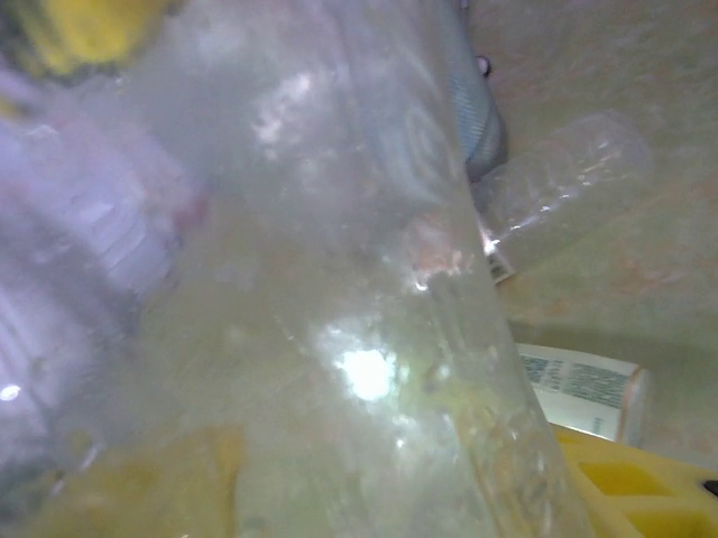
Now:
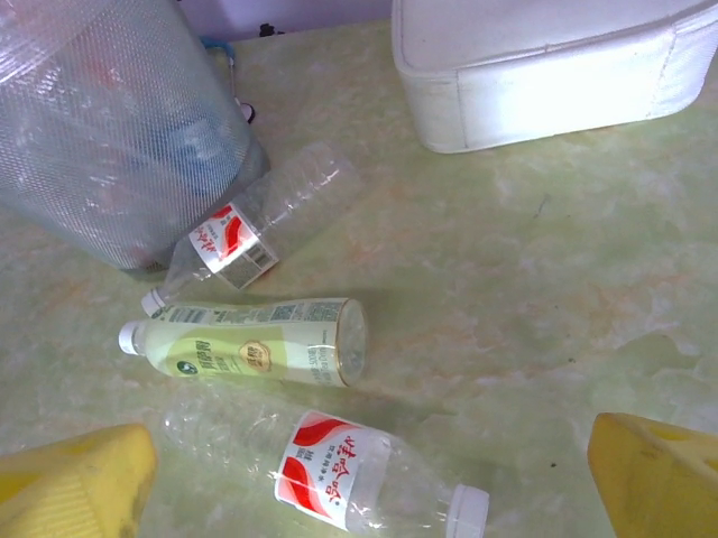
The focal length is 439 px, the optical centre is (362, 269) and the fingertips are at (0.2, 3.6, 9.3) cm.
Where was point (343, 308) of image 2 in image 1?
[631, 386]
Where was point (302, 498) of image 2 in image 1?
out of view
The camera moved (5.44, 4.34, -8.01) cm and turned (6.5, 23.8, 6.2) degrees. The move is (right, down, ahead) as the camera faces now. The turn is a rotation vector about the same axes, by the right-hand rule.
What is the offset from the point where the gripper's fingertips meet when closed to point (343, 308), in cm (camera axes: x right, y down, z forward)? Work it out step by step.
Same point in image 1: (631, 386)
Lens distortion: small
Corrected for the turn = (631, 386) rotated by (-6.5, -23.8, -6.2) degrees = (438, 402)
Shift in x = 438 − 343 = 95 px
Pixels from centre = 438 − 362 = 76 px
Depth = (focal length × move right − pixels from centre × move ahead) / shift = (439 × 5.44 − 76 × (-8.01)) / 95 = (2388.16 − (-608.76)) / 95 = 2996.92 / 95 = 31.5 cm
Right of the camera = (x − centre x) × depth / focal length = (343 − 362) × 31.5 / 439 = -1.4 cm
Down from the camera = (y − centre y) × depth / focal length = (308 − 269) × 31.5 / 439 = 2.8 cm
Offset = (right, down, depth) − fingertips = (-1.4, 2.8, 31.5) − (0.2, 3.6, 9.3) = (-1.6, -0.8, 22.2) cm
If I closed now, would that point be between the fingertips? no
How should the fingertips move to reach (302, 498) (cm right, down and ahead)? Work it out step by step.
Same point in image 1: out of view, so can't triangulate
Depth by eye ≈ 25.7 cm
Right of the camera = (x − centre x) × depth / focal length = (302 − 362) × 25.7 / 439 = -3.5 cm
Down from the camera = (y − centre y) × depth / focal length = (498 − 269) × 25.7 / 439 = 13.4 cm
Offset = (right, down, depth) − fingertips = (-3.5, 13.4, 25.7) − (0.2, 3.6, 9.3) = (-3.7, 9.8, 16.4) cm
If I closed now, would that point be between the fingertips? no
